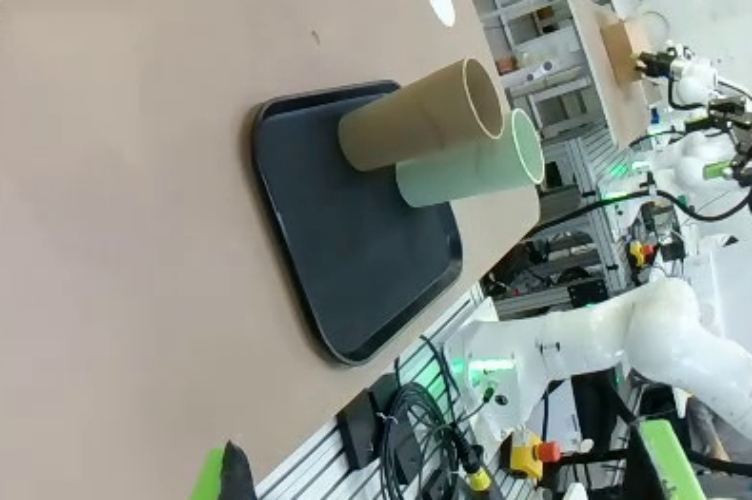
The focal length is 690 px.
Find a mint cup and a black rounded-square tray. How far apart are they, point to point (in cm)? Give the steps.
Mint cup: pixel (484, 168), depth ≈ 73.9 cm
Black rounded-square tray: pixel (370, 255), depth ≈ 72.4 cm
Difference across the image ≈ 15.5 cm
Depth difference = 73.9 - 72.4 = 1.5 cm
Distance = sqrt(difference across the image^2 + depth difference^2) = sqrt(15.5^2 + 1.5^2) = 15.6 cm
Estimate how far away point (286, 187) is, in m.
0.629
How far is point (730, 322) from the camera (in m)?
2.377
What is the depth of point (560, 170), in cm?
275.5
